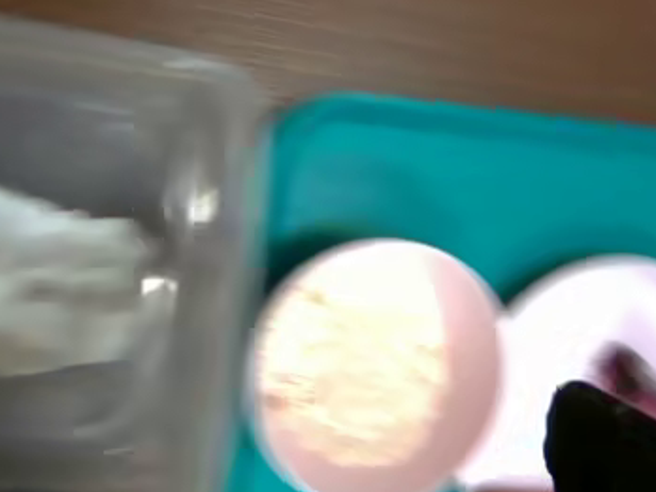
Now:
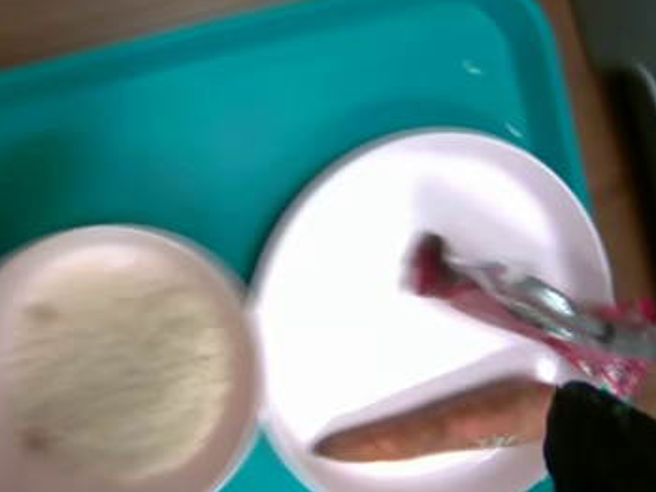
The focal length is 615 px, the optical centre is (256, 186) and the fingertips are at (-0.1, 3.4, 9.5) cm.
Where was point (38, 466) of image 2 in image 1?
[272, 420]
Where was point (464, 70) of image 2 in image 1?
out of view
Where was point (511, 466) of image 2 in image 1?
out of view
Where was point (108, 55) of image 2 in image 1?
[432, 109]
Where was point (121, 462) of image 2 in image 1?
[339, 443]
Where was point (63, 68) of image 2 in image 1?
[403, 107]
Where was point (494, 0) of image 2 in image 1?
out of view
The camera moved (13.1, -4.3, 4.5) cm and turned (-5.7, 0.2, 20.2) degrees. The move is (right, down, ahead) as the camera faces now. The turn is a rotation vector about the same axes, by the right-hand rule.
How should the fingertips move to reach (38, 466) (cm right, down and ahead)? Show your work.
Same point in image 1: (272, 420)
Lens distortion: small
With the camera's turn undone = (272, 420) rotated by (5.7, -0.2, -20.2) degrees = (336, 335)
Shift in x = 336 - 38 = 298 px
Pixels from centre = 336 - 256 = 80 px
Depth = (focal length × move right - pixels from centre × move ahead) / shift = (615 × 13.1 - 80 × 4.5) / 298 = (8056.5 - 360) / 298 = 7696.5 / 298 = 25.8 cm
Right of the camera ≈ -9.2 cm
Down from the camera ≈ 11.9 cm
Offset = (right, down, depth) - fingertips = (-9.2, 11.9, 25.8) - (-0.1, 3.4, 9.5) = (-9.1, 8.5, 16.3) cm
Would closing now pinch that exact spot? no
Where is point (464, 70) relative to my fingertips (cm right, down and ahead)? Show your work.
Same point in image 1: out of view, so can't triangulate
Depth ≈ 30.7 cm
Right of the camera = (x - centre x) × depth / focal length = (464 - 256) × 30.7 / 615 = 10.4 cm
Down from the camera = (y - centre y) × depth / focal length = (70 - 186) × 30.7 / 615 = -5.8 cm
Offset = (right, down, depth) - fingertips = (10.4, -5.8, 30.7) - (-0.1, 3.4, 9.5) = (10.5, -9.2, 21.2) cm
Would closing now pinch that exact spot? no
